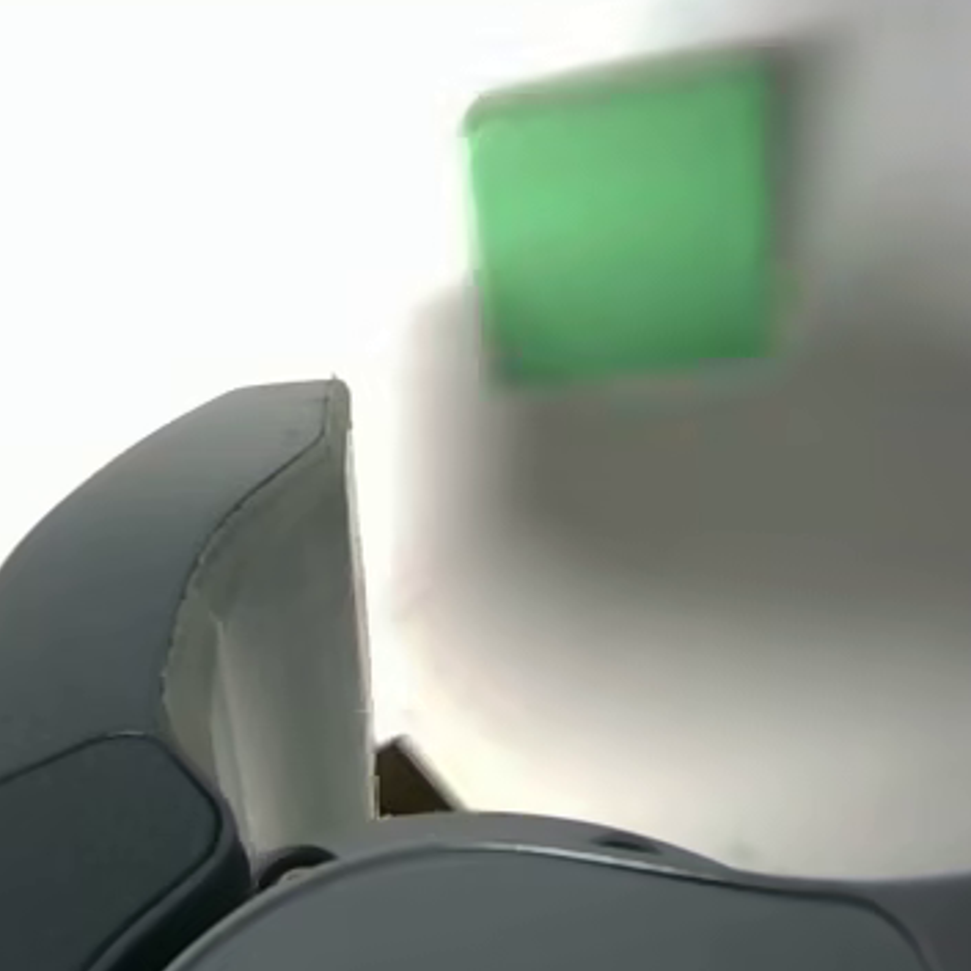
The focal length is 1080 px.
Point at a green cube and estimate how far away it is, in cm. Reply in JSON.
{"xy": [623, 221], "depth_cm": 15.8}
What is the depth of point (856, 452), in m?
0.196
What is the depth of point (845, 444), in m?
0.195
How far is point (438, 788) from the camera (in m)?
0.250
